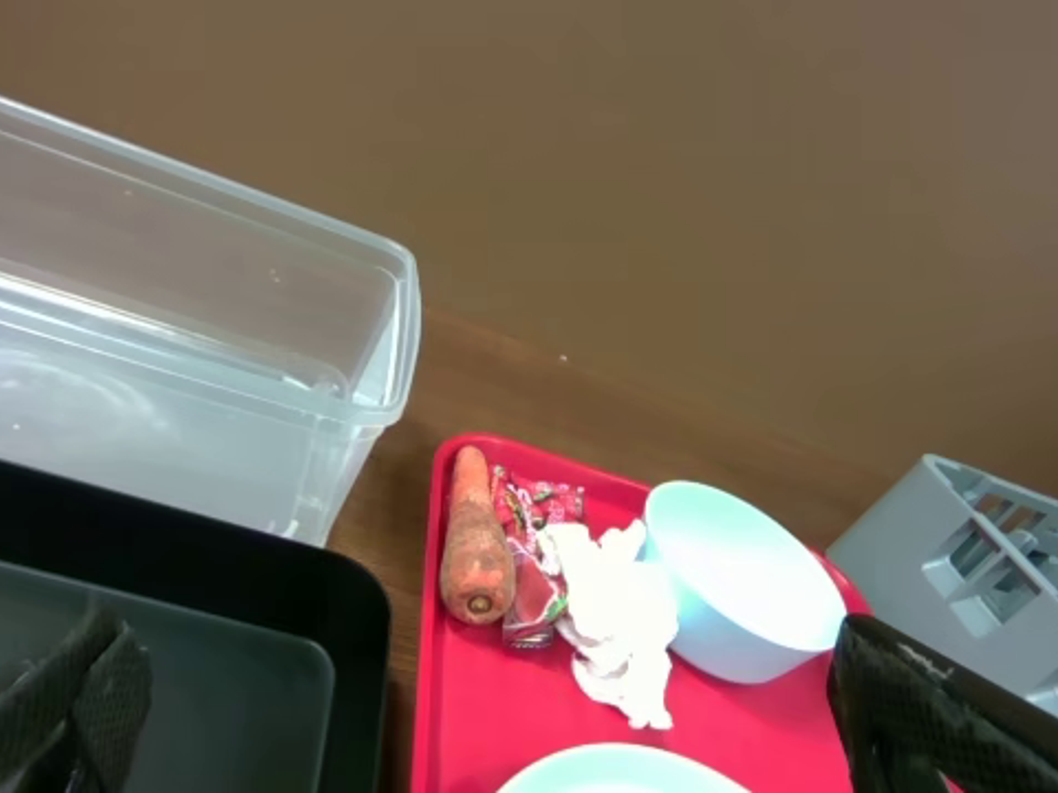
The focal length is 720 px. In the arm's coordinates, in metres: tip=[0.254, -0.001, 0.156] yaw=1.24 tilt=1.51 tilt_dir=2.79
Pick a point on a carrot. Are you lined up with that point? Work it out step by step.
Carrot: pixel (477, 540)
Spot straight below the gripper: below the picture
Gap right in the picture ~ 0.050 m
Gap up in the picture ~ 0.186 m
Picture right, in the arm's axes = (cos(yaw), sin(yaw)) = (cos(1.24), sin(1.24)) = (0.325, 0.946)
Picture up, in the arm's axes = (-sin(yaw), cos(yaw)) = (-0.946, 0.325)
Move = gap right * picture right + gap up * picture up = 0.050 * (0.325, 0.946) + 0.186 * (-0.946, 0.325) = (-0.160, 0.108) m
New position = tip + move = (0.254, -0.001) + (-0.160, 0.108) = (0.094, 0.107) m
Length of the move = sqrt((-0.160)**2 + 0.108**2) = 0.193 m
Lined up (within 0.02 m)? 0.193 >= 0.02, so no
